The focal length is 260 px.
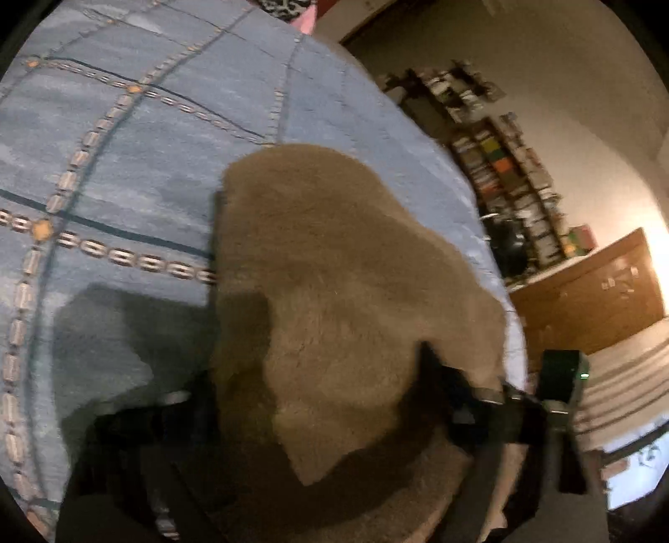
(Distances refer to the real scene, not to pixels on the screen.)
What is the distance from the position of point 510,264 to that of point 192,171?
205.5cm

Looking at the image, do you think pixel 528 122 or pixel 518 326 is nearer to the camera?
pixel 518 326

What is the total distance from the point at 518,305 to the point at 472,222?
5.549 feet

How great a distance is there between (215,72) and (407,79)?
361.1 centimetres

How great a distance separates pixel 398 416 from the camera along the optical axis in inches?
3.70

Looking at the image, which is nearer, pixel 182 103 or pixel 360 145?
pixel 182 103

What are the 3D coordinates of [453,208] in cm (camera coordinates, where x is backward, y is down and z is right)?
(-68.2, -20.1, 35.7)

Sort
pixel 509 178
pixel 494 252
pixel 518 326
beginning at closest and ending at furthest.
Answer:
pixel 518 326 → pixel 494 252 → pixel 509 178

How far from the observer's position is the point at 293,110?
0.935 ft

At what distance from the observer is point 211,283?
0.439 ft

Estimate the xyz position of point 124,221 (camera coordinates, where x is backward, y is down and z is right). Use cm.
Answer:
(-10.5, -3.0, -11.3)

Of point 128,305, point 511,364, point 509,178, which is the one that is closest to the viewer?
point 128,305

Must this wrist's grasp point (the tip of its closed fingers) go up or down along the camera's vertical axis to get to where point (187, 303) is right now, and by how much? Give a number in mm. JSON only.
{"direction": "up", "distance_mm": 21}

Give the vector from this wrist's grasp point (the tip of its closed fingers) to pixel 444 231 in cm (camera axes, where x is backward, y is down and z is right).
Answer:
(-39.4, -13.3, 24.8)

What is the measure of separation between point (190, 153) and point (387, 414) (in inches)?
7.96

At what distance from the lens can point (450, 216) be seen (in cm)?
62.6

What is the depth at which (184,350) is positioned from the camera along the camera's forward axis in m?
0.11

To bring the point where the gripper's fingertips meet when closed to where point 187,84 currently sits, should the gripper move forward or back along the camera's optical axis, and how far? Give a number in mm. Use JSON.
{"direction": "forward", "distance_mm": 35}

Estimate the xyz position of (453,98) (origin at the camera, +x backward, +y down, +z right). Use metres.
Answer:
(-2.357, -2.194, 1.504)

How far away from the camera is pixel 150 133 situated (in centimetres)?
12.8

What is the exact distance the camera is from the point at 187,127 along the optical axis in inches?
6.12

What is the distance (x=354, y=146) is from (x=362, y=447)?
0.39 metres

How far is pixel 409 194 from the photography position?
45.3 centimetres

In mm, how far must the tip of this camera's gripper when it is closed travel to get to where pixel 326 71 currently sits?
544

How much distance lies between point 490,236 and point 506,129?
1.31m

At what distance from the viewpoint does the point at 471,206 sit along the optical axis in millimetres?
886

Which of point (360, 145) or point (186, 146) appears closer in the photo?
point (186, 146)
